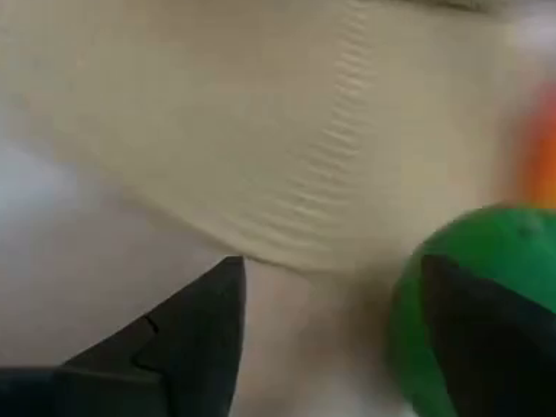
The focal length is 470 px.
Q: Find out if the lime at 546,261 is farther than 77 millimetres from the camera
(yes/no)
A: yes
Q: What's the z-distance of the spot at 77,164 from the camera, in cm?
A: That's 10.2 centimetres.
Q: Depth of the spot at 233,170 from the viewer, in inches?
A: Somewhere near 5.0 inches.
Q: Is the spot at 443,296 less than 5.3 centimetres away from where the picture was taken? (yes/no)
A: no
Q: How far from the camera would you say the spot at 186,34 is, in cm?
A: 12.8 centimetres, roughly.
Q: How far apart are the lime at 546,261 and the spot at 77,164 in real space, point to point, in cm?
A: It's about 10.5 centimetres.
